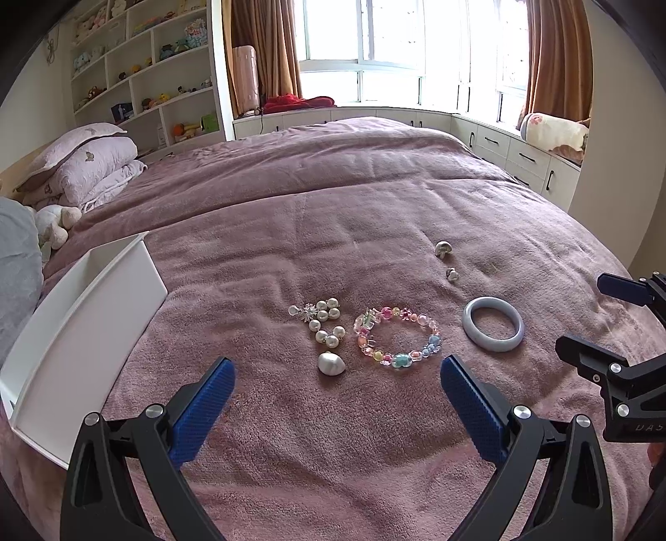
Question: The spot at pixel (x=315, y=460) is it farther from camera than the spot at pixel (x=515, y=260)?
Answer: no

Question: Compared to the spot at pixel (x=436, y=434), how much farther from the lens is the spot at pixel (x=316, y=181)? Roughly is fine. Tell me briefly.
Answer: About 35 centimeters.

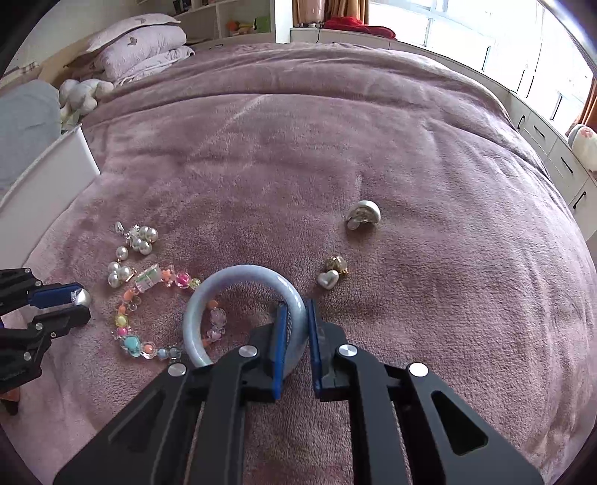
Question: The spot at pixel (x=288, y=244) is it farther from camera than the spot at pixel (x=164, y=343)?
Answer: yes

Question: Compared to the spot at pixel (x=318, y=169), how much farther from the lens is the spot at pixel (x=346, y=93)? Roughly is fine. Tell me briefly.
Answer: About 11 centimeters.

